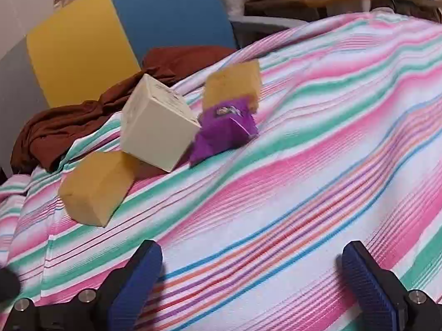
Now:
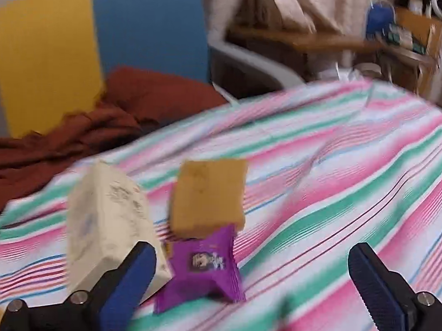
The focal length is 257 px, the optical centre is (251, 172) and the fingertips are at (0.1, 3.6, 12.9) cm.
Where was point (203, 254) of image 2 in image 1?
[224, 106]
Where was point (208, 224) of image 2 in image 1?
[230, 98]
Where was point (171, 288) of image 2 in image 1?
[201, 137]
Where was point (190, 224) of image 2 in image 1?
[217, 103]
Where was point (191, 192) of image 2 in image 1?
[217, 86]
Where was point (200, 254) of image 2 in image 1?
[222, 107]
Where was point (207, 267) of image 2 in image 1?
[227, 113]
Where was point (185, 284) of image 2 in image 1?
[211, 128]
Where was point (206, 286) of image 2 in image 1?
[227, 127]
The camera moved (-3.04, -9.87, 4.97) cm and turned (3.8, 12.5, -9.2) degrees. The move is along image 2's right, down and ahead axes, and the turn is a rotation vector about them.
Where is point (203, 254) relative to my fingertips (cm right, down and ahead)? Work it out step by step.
In image 1: (224, 106)
Lens distortion: small
With the camera's turn undone = (224, 106) rotated by (-3.8, -12.5, 9.2) degrees = (176, 113)
Disparity in y = 113 - 254 = -141 px
Pixels from centre = 113 - 172 = -59 px
Depth = (focal length * move down - pixels from centre * move ahead) / disparity = (257 * (-9.87) - (-59) * 4.97) / (-141) = (-2536.59 - (-293.23)) / (-141) = -2243.36 / (-141) = 15.9 cm
Right of the camera: about -3.1 cm
Down from the camera: about 5.4 cm
From the fingertips = (right, down, depth) - fingertips = (-3.1, 5.4, 15.9) - (0.1, 3.6, 12.9) = (-3.2, 1.8, 3.0) cm
Between the fingers? no
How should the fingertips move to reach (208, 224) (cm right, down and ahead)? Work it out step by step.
In image 1: (230, 98)
Lens distortion: small
With the camera's turn undone = (230, 98) rotated by (-3.8, -12.5, 9.2) degrees = (184, 107)
Disparity in y = 107 - 224 = -117 px
Pixels from centre = 107 - 172 = -65 px
Depth = (focal length * move down - pixels from centre * move ahead) / disparity = (257 * (-9.87) - (-65) * 4.97) / (-117) = (-2536.59 - (-323.05)) / (-117) = -2213.54 / (-117) = 18.9 cm
Right of the camera: about -3.2 cm
Down from the camera: about 4.0 cm
From the fingertips = (right, down, depth) - fingertips = (-3.2, 4.0, 18.9) - (0.1, 3.6, 12.9) = (-3.3, 0.4, 6.0) cm
Between the fingers? no
